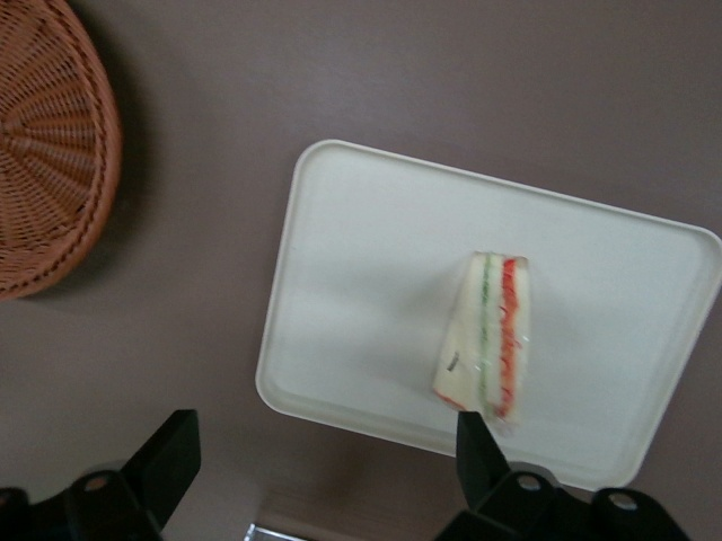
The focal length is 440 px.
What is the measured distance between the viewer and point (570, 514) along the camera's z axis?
99 mm

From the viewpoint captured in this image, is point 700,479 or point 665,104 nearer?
point 665,104

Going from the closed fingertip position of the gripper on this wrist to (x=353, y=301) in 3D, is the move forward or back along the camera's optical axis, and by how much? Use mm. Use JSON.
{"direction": "forward", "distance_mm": 248}

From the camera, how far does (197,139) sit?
39.0cm

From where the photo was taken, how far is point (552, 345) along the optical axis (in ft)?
1.327

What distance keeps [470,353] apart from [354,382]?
116 mm

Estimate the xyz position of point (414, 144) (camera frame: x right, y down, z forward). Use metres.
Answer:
(0.044, -0.114, 0.377)

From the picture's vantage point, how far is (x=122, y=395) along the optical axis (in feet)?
1.495

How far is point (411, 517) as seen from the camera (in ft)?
1.511

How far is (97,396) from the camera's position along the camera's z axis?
458mm

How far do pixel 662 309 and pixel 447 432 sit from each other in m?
0.228

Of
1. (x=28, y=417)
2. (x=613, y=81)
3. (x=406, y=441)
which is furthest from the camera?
(x=28, y=417)

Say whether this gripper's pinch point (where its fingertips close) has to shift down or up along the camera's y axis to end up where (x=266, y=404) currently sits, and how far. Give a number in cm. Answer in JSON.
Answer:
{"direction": "down", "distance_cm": 7.8}

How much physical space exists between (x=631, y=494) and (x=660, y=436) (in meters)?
0.406

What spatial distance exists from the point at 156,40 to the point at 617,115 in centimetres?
39.5

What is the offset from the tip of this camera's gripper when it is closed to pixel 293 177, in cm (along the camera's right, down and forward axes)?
(-4.8, -13.8, 21.4)

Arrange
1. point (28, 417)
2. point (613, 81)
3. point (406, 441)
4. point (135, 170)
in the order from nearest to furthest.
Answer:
point (613, 81)
point (135, 170)
point (406, 441)
point (28, 417)

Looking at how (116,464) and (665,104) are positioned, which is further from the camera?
(116,464)

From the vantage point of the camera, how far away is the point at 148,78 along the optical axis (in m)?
0.382

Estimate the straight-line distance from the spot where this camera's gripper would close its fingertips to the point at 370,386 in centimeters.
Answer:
27.3

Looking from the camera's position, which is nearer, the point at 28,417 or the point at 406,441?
the point at 406,441

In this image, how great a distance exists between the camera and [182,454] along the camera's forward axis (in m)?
0.134

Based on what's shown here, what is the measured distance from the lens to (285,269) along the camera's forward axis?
409 millimetres

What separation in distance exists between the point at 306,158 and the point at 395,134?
0.080 metres

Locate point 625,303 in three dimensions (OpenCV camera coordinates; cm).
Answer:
(23.4, 2.5, 39.0)

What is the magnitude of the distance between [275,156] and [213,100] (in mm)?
71

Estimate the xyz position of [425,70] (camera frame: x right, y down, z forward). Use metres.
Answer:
(0.051, -0.172, 0.363)
